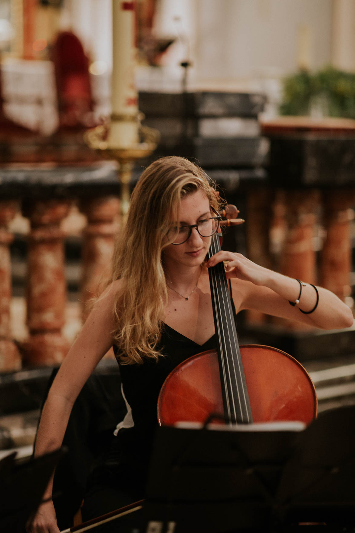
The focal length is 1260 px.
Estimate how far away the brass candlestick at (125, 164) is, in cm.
451.2
